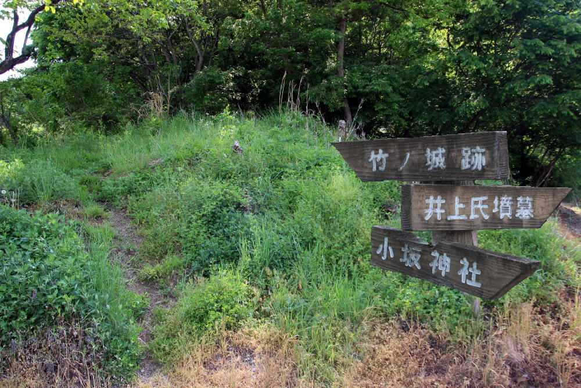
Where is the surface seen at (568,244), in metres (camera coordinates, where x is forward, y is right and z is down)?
(4.04, 2.99, 0.54)

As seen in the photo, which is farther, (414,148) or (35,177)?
(35,177)

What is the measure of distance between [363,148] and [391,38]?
28.9 ft

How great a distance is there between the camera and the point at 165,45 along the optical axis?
9.80m

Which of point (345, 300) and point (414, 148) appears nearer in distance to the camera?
point (414, 148)

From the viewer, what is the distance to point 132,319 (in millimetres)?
3012

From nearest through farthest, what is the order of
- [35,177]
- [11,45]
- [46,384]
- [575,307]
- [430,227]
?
[430,227], [46,384], [575,307], [35,177], [11,45]

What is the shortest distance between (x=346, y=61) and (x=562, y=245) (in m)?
7.14

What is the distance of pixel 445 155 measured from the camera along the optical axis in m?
2.18

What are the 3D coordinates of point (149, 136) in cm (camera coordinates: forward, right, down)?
(699, -262, -106)

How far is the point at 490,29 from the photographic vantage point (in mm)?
8297

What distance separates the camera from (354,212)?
4.30m

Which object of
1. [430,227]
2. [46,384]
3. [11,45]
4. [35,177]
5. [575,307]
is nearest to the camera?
[430,227]

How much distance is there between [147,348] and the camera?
2.97 meters

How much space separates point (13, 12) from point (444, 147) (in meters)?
10.2

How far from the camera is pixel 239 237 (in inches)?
159

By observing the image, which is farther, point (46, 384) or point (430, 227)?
point (46, 384)

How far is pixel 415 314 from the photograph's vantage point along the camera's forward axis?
3.13 metres

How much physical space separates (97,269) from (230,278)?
3.77ft

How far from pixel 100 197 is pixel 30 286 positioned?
2.56m

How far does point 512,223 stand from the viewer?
6.96ft

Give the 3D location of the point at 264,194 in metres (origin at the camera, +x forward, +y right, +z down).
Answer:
(4.80, -0.33, 0.01)

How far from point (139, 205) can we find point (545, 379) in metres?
4.54
